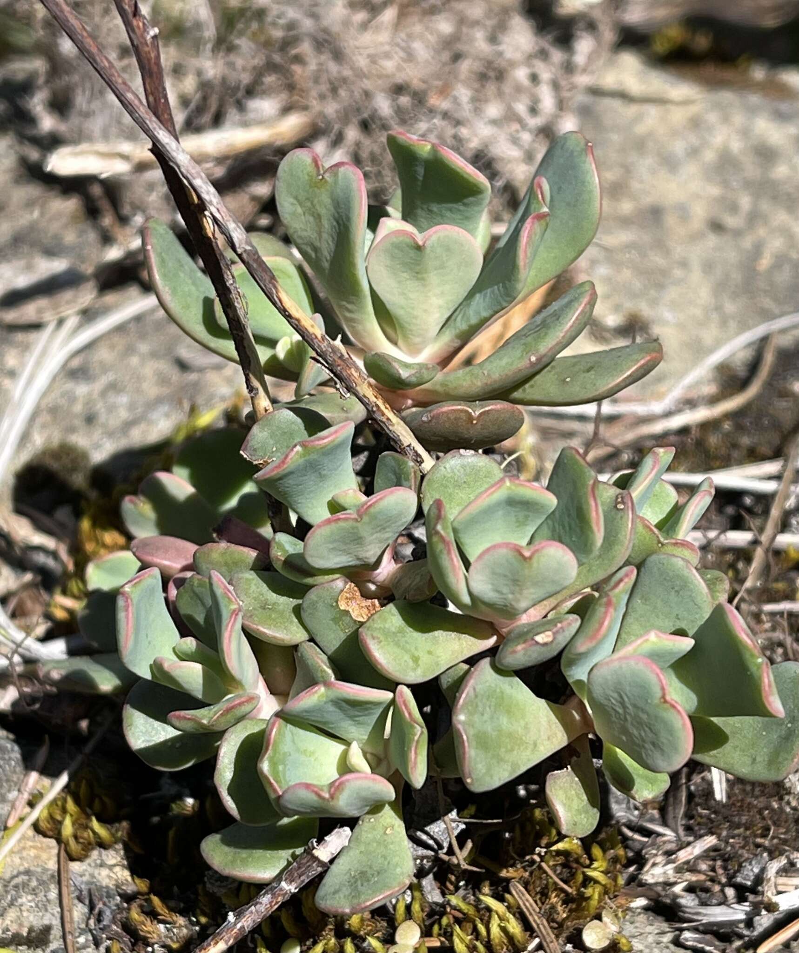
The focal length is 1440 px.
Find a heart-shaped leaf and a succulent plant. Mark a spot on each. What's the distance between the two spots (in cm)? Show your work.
Heart-shaped leaf: at (330, 234), depth ≈ 18.6 cm
Succulent plant: at (422, 288), depth ≈ 18.8 cm
Offset in the image plane ≈ 1.4 cm
Depth offset = 18.8 - 18.6 = 0.2 cm
Distance = √(offset in the image plane² + depth offset²) = √(1.4² + 0.2²) = 1.4 cm
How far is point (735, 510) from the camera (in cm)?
24.2
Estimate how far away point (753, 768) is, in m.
0.166
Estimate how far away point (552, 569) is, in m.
0.158
